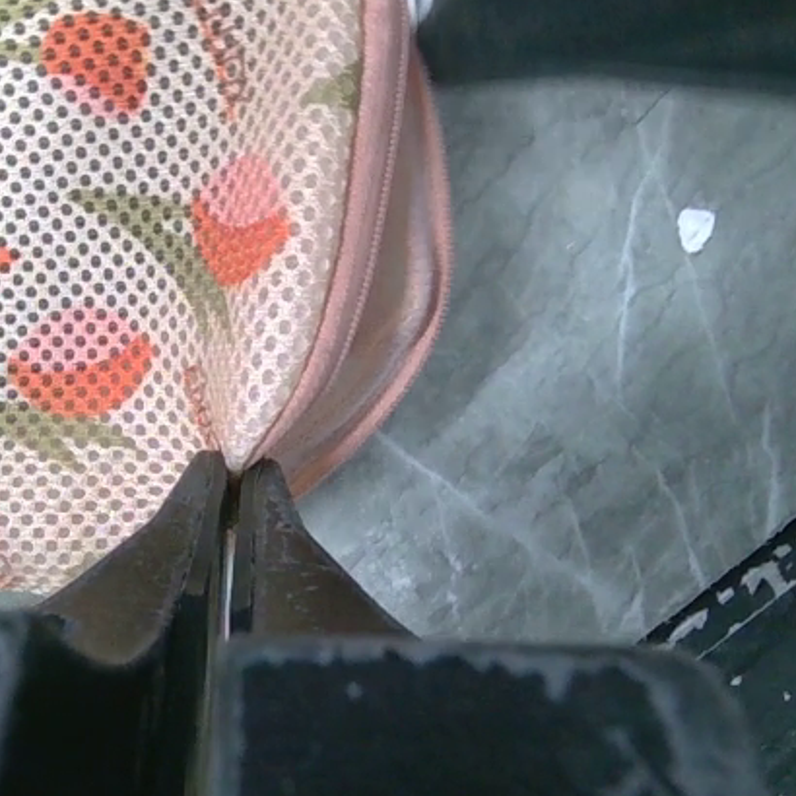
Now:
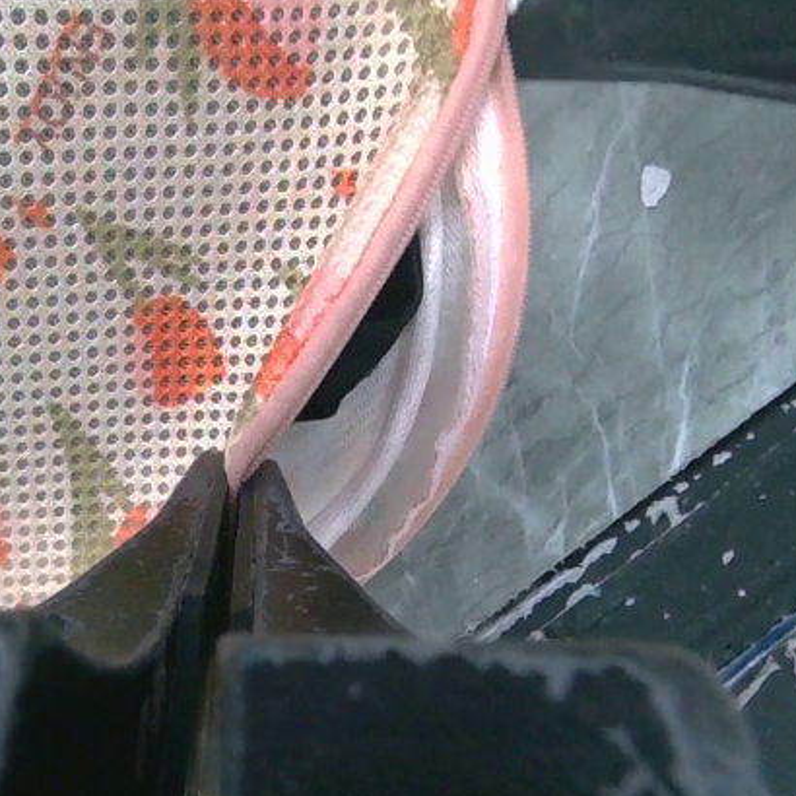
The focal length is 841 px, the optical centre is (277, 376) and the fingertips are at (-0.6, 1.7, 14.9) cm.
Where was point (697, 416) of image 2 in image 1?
[791, 471]
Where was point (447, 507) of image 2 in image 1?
[501, 585]
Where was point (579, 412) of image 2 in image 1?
[641, 477]
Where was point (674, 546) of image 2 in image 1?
[784, 618]
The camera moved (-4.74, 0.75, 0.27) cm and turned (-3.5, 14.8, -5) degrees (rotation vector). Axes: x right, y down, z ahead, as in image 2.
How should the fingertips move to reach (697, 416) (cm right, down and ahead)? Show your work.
In image 1: (791, 471)
Lens distortion: small
Corrected for the turn = (791, 471) rotated by (3.5, -14.8, 5) degrees = (520, 442)
Shift in x = 520 - 697 = -177 px
Pixels from centre = 520 - 277 = 243 px
Depth = (focal length · move right - pixels from centre · move ahead) / shift = (841 · (-4.74) - 243 · 0.27) / (-177) = (-3986.34 - 65.61) / (-177) = -4051.95 / (-177) = 22.9 cm
Right of the camera ≈ 11.6 cm
Down from the camera ≈ 1.1 cm
From the fingertips = (right, down, depth) - fingertips = (11.6, 1.1, 22.9) - (-0.6, 1.7, 14.9) = (12.2, -0.6, 8.0) cm
Between the fingers? no
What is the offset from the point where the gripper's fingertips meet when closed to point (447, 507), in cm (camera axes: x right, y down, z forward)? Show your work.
In image 1: (501, 585)
Lens distortion: small
Corrected for the turn = (501, 585) rotated by (3.5, -14.8, 5) degrees = (262, 534)
Shift in x = 262 - 447 = -185 px
Pixels from centre = 262 - 277 = -15 px
Depth = (focal length · move right - pixels from centre · move ahead) / shift = (841 · (-4.74) - (-15) · 0.27) / (-185) = (-3986.34 - (-4.05)) / (-185) = -3982.29 / (-185) = 21.5 cm
Right of the camera = (x - centre x) · depth / focal length = (447 - 277) · 21.5 / 841 = 4.3 cm
Down from the camera = (y - centre y) · depth / focal length = (507 - 376) · 21.5 / 841 = 3.3 cm
From the fingertips = (right, down, depth) - fingertips = (4.3, 3.3, 21.5) - (-0.6, 1.7, 14.9) = (4.9, 1.6, 6.6) cm
Between the fingers? no
